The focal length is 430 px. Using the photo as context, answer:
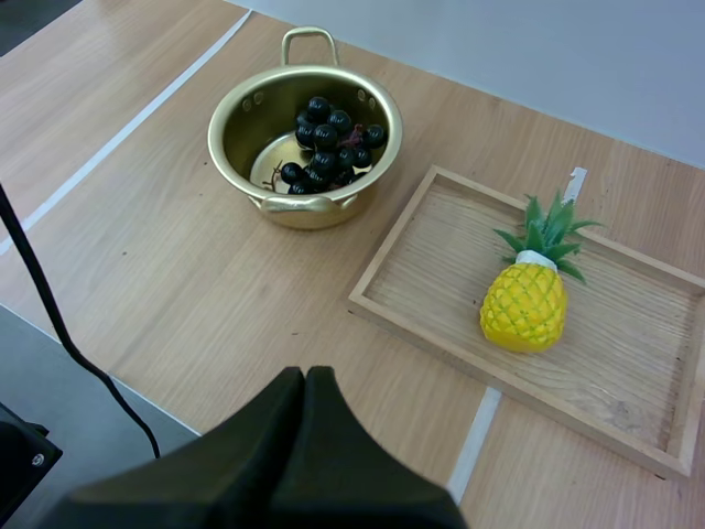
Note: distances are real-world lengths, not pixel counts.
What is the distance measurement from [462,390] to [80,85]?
536 mm

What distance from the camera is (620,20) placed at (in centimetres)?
36.5

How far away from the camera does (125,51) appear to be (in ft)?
1.72

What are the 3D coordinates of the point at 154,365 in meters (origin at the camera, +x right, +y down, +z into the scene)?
(-0.161, 0.078, 0.342)

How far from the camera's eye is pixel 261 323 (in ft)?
1.18

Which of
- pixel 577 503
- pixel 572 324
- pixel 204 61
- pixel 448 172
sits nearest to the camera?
pixel 577 503

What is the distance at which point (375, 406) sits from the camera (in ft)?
1.07

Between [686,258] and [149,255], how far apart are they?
1.609ft

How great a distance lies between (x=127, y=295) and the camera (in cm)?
37.1

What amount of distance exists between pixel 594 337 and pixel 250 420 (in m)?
0.34

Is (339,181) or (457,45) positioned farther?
(457,45)

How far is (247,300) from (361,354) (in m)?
0.11

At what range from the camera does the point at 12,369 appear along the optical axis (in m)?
1.04

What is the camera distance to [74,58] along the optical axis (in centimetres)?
51.7

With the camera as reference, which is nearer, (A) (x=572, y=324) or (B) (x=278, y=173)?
(A) (x=572, y=324)

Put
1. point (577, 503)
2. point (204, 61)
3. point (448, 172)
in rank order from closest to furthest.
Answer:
point (577, 503), point (448, 172), point (204, 61)

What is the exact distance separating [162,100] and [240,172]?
16.7 centimetres

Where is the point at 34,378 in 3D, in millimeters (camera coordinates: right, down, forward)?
(-785, 269, 1035)

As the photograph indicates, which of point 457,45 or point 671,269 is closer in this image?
point 671,269

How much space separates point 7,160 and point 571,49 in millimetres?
581

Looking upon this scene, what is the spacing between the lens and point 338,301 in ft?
1.21

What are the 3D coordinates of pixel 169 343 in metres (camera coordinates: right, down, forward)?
(-0.154, 0.062, 0.351)

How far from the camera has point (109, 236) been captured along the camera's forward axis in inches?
15.73
